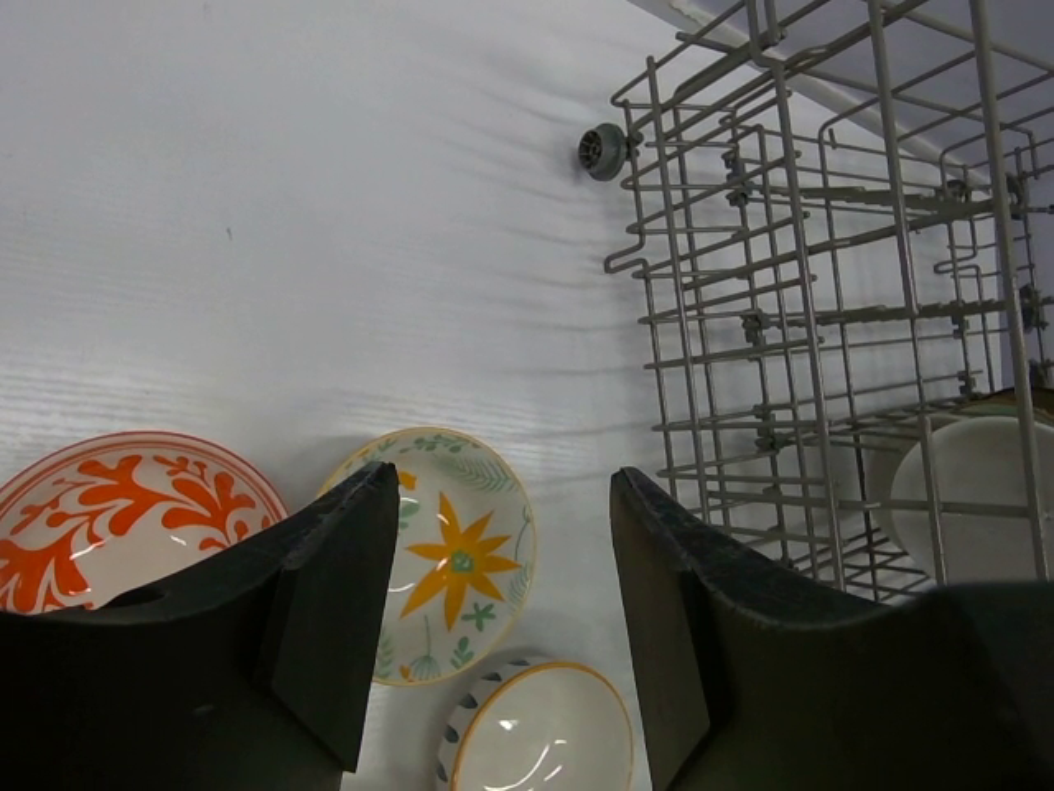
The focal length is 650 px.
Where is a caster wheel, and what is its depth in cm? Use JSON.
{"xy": [601, 147], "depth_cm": 41.3}
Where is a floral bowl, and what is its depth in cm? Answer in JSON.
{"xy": [463, 567], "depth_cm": 35.5}
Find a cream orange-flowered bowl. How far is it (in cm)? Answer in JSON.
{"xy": [116, 511], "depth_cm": 27.3}
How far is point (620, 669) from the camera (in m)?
0.42
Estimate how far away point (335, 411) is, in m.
0.34
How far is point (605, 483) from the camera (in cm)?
42.8
